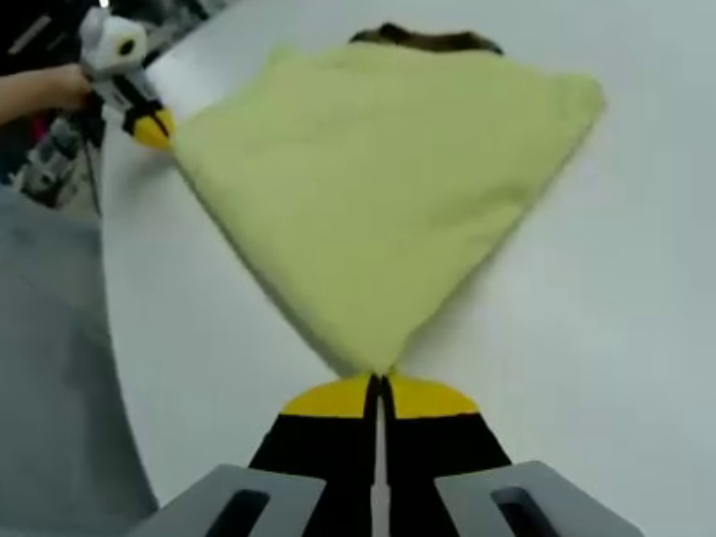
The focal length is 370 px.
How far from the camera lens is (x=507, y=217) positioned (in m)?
0.157

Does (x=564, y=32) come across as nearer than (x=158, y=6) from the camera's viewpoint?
Yes

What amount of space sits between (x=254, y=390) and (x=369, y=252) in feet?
0.283

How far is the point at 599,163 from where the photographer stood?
14.9 centimetres

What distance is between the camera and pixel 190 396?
0.184m

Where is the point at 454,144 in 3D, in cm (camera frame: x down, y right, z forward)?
(-6.5, 5.1, 18.8)

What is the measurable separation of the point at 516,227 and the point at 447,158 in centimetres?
5.3

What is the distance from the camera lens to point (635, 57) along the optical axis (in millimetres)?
170

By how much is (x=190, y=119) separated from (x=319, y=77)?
0.162m

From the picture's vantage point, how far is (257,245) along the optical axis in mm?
214

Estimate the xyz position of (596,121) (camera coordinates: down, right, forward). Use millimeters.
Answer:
(-76, 129, 163)

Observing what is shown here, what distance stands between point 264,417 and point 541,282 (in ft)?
0.430

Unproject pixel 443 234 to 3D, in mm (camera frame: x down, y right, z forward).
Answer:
(-15, 38, 163)

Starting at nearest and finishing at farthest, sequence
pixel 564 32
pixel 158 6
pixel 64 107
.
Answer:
pixel 564 32, pixel 64 107, pixel 158 6

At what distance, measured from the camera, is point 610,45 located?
0.614 ft

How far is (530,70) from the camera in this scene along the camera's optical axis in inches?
7.75

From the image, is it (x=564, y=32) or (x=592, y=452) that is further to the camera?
(x=564, y=32)

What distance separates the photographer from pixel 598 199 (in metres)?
0.141

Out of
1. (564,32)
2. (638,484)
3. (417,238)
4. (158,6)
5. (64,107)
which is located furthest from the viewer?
(158,6)

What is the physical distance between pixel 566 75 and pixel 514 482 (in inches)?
8.77

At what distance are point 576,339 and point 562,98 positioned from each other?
0.455ft

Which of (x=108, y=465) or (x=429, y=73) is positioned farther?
(x=429, y=73)

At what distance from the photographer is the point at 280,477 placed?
0.066m
